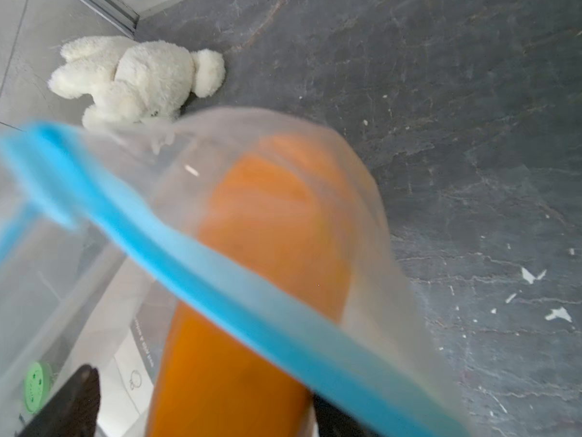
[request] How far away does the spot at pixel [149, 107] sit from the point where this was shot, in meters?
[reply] 0.386 meters.
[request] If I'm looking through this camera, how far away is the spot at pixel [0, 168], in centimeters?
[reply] 44.3 centimeters.
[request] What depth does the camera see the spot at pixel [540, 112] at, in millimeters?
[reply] 274 millimeters.
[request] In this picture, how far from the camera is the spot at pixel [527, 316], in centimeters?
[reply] 26.1 centimeters.
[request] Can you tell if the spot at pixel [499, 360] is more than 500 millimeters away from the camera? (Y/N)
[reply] N.
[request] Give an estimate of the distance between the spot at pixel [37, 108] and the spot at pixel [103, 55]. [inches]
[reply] 7.9 inches.
